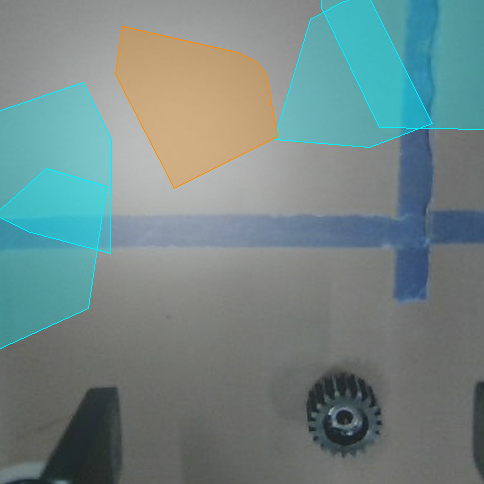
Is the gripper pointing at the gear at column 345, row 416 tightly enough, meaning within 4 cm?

Yes.

